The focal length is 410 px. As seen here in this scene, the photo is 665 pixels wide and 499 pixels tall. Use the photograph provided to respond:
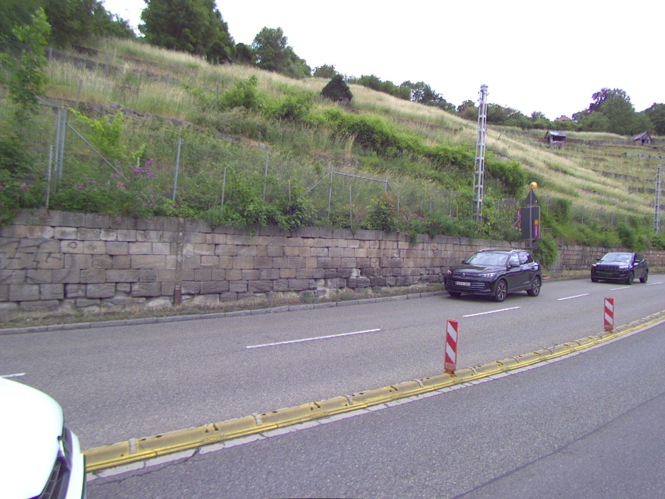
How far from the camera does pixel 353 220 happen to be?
41.7 feet

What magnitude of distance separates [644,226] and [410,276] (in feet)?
98.8

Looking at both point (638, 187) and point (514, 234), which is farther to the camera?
point (638, 187)

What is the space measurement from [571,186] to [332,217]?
119 ft

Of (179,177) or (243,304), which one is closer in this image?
(243,304)

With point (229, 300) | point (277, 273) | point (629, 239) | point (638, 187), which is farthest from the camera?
point (638, 187)

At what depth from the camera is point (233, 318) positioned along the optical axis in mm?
9119

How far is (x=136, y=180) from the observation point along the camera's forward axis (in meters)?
9.20

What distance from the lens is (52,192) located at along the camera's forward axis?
8.54m

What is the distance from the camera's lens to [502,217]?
2297cm

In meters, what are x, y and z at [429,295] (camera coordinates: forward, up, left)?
(14.00, -1.49, -3.27)

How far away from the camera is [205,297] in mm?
10012

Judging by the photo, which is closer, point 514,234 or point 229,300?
point 229,300

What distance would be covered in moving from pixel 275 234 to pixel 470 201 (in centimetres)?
1197

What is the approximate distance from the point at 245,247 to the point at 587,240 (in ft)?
84.2

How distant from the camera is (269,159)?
15160mm

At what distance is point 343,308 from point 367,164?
453 inches

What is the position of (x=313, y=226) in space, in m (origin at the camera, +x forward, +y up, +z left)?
(11.92, 0.63, 0.56)

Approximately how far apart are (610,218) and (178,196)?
3425 centimetres

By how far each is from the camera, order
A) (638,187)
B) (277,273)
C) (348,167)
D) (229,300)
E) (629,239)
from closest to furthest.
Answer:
1. (229,300)
2. (277,273)
3. (348,167)
4. (629,239)
5. (638,187)

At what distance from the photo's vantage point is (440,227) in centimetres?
1680

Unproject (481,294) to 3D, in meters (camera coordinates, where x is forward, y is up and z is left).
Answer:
(14.21, -1.49, -5.10)

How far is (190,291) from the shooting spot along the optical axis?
999 cm
